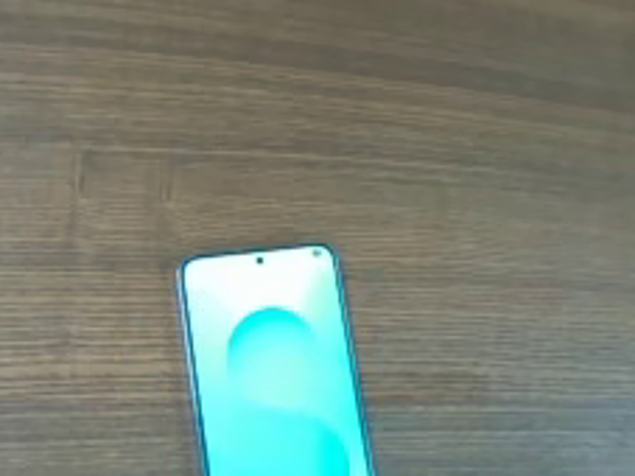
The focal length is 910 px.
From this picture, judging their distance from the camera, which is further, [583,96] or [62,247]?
[583,96]

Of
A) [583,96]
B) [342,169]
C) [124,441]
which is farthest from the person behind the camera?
[583,96]

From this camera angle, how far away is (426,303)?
16.63 inches

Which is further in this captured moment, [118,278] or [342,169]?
[342,169]

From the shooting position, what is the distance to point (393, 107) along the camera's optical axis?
440mm

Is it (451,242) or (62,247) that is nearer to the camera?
(62,247)

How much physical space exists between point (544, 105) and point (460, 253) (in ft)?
0.33

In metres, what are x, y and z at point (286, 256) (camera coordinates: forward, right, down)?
(0.396, -0.012, 0.007)

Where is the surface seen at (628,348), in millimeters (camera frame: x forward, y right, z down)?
(453, 158, 56)

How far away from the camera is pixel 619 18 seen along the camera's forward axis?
50.0cm

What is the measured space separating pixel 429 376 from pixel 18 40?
232 millimetres

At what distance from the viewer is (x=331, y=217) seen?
417mm

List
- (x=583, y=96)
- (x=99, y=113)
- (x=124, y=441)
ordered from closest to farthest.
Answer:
1. (x=124, y=441)
2. (x=99, y=113)
3. (x=583, y=96)

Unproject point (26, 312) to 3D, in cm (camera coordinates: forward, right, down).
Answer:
(36.7, -11.3, 2.9)

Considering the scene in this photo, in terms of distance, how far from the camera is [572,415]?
43.3 cm

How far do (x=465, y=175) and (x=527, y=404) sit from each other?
114 mm

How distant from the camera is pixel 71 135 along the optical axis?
38.8cm

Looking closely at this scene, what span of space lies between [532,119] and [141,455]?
253 millimetres

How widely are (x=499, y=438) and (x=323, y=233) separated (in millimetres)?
125

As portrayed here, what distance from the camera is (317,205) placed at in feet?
1.37

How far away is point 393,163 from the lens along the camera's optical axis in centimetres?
43.3

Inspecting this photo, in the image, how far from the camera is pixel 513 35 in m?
0.47

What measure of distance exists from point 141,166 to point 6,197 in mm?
55
